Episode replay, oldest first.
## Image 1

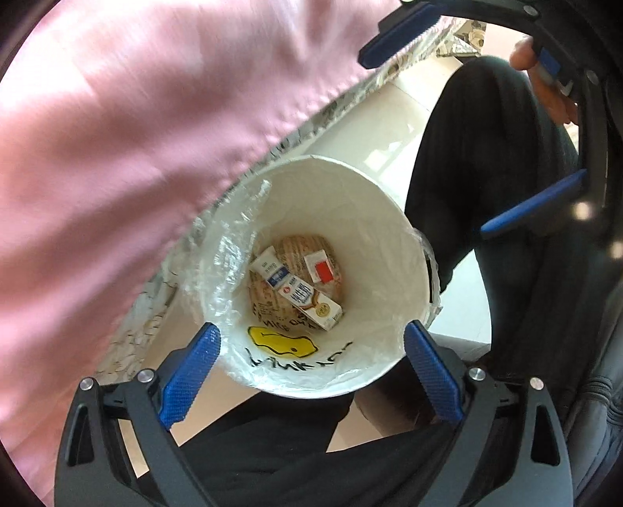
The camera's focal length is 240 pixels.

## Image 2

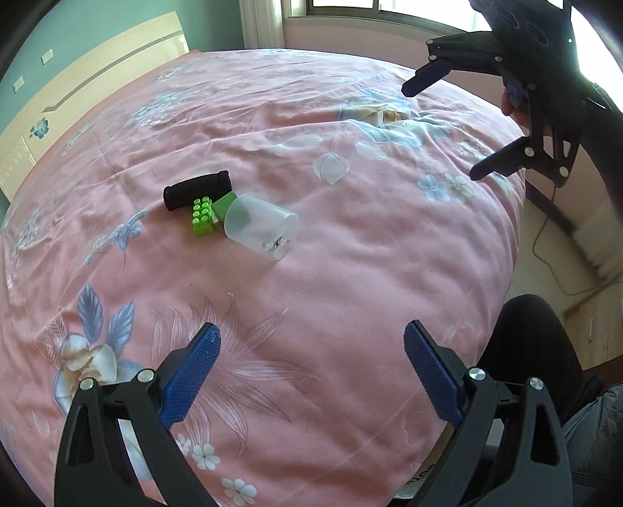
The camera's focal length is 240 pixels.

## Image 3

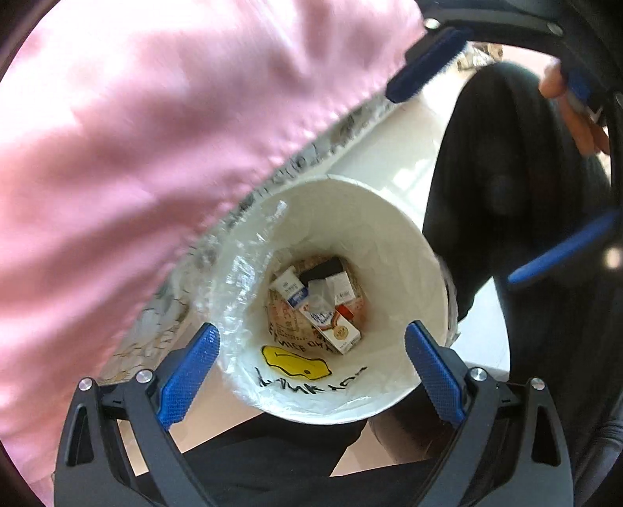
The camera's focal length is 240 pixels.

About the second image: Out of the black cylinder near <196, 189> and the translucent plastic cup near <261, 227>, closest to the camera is the translucent plastic cup.
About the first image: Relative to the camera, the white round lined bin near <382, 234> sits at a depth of 0.297m.
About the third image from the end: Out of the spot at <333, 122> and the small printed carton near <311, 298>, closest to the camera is the spot at <333, 122>.
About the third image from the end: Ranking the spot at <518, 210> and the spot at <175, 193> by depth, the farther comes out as the spot at <175, 193>.
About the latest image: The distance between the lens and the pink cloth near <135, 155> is 0.062m.
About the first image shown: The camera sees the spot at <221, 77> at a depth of 0.071m.
